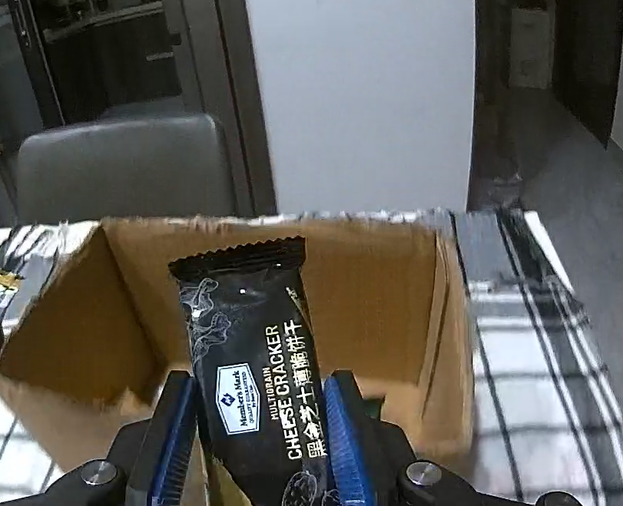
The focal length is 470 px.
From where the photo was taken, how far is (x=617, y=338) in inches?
49.64

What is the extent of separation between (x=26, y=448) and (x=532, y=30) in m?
3.442

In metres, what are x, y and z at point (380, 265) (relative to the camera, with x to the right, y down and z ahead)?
(0.043, 0.008, 0.290)

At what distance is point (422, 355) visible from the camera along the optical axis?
13.03 inches

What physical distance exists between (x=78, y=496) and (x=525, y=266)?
47.9 centimetres

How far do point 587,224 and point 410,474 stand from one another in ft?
6.611

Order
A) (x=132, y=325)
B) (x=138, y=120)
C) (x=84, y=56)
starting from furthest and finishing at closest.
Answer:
(x=84, y=56)
(x=138, y=120)
(x=132, y=325)

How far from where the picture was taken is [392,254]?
0.930 feet

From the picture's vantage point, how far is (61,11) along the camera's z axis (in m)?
2.988

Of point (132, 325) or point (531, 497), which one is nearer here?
point (531, 497)

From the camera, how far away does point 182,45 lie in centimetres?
142.7

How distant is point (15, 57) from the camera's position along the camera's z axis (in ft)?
4.248

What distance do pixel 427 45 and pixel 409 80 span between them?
4.36 inches

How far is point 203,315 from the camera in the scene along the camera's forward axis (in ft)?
0.417

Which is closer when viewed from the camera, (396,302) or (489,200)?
(396,302)

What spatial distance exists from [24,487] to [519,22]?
342.5 centimetres

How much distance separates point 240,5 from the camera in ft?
3.635

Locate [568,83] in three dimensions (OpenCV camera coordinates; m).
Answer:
(1.729, -1.107, 2.664)

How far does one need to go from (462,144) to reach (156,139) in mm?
959

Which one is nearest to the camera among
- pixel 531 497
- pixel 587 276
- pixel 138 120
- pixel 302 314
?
pixel 302 314

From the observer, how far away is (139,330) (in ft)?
1.185

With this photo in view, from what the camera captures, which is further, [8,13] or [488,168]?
[488,168]

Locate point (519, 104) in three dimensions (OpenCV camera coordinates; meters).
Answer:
(1.375, -0.954, 2.779)
